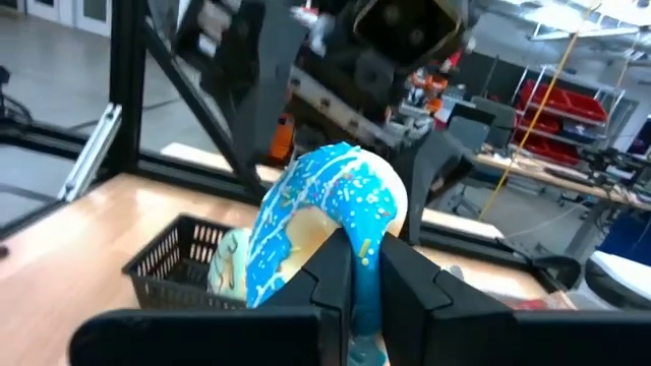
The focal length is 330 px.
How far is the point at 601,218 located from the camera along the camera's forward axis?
2.325 meters

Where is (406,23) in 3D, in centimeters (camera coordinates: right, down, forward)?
(4.3, -8.7, 17.6)

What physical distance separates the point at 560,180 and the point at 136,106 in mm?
2299

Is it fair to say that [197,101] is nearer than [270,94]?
No

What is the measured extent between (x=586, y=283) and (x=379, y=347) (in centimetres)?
171.5

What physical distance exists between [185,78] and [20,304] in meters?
0.331

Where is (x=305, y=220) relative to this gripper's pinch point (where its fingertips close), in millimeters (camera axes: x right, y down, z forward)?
(-18, -6, 7)

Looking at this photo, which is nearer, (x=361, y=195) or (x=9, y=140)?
(x=361, y=195)

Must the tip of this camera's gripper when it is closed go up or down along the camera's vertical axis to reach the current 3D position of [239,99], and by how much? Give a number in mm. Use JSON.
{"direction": "up", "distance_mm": 57}

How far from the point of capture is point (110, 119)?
1.564ft

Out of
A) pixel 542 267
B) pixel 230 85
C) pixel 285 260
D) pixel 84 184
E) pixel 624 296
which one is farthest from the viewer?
pixel 624 296

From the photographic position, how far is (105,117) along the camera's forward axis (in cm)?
47.2

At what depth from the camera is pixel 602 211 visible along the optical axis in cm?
230.5

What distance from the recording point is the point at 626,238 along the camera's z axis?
231.5 cm

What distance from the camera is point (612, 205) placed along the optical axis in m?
2.298

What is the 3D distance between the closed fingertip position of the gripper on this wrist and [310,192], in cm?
2.4

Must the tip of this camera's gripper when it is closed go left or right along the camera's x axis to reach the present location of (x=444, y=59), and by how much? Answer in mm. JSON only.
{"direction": "right", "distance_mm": 56}

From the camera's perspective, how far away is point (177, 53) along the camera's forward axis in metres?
0.166

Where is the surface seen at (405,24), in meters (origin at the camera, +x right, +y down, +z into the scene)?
(0.042, -0.087, 0.177)

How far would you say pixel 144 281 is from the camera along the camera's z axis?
27.1cm

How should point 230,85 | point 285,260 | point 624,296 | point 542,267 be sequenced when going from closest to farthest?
point 285,260 → point 230,85 → point 542,267 → point 624,296

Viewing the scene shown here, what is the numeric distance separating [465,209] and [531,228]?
0.703 metres

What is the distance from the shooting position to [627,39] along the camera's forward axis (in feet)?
13.248

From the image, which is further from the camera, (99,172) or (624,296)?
(624,296)

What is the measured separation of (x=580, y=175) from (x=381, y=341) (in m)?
2.791

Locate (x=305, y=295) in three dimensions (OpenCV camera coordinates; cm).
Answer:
(-0.4, 2.1, 6.3)

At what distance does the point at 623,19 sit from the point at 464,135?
3850mm
